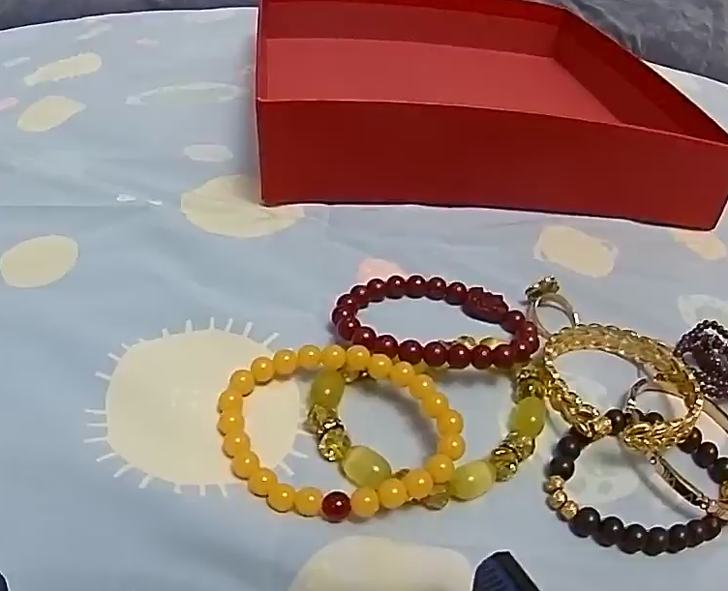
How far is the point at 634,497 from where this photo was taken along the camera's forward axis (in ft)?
0.53

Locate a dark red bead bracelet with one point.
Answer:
[421, 323]

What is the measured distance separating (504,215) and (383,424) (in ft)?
0.43

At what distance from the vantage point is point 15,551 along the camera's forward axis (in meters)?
0.13

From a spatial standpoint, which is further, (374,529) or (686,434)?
(686,434)

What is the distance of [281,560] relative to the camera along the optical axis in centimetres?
13.7

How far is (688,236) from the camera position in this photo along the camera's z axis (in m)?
0.28

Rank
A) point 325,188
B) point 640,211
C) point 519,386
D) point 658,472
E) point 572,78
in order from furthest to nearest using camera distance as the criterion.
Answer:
point 572,78 → point 640,211 → point 325,188 → point 519,386 → point 658,472

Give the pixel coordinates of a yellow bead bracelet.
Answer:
(266, 477)

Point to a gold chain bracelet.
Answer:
(612, 341)

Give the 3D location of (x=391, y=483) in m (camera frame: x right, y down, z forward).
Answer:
(0.008, 0.049, 0.151)

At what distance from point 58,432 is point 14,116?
0.26 m

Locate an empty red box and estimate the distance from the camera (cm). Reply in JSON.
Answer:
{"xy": [475, 151], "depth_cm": 24.4}

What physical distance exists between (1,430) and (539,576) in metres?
0.16

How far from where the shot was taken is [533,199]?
0.867 ft

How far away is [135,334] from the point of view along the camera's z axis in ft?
0.62

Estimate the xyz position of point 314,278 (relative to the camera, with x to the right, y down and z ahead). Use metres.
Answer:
(-0.018, -0.006, 0.218)

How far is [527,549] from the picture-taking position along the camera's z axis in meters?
0.15

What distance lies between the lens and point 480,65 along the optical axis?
41.5cm

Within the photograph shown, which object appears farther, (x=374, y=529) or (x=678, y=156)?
(x=678, y=156)

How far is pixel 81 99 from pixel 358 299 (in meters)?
0.25
